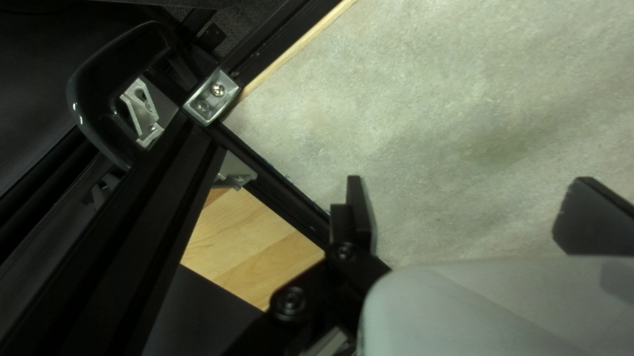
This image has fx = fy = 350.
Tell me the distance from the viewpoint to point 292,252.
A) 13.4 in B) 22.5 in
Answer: A
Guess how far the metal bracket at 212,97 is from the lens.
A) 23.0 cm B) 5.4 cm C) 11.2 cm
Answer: A
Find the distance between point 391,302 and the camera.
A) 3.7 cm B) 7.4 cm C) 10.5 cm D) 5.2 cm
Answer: B
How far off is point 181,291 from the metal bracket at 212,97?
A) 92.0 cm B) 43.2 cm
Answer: B
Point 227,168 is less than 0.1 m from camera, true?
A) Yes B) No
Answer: B
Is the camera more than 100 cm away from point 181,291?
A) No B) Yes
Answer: A
